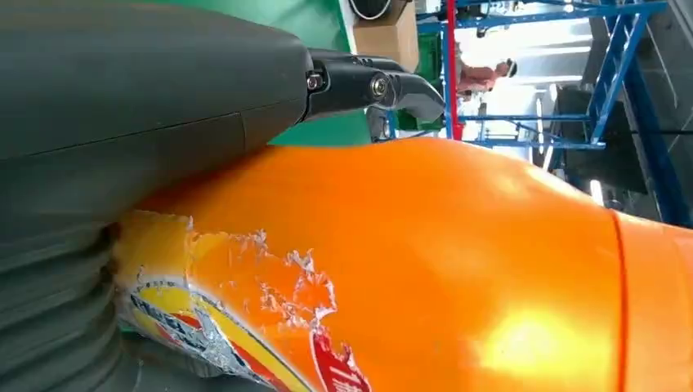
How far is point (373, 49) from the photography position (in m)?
0.972

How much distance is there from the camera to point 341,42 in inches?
34.64

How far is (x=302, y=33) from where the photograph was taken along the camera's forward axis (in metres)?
0.705

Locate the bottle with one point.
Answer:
(449, 261)
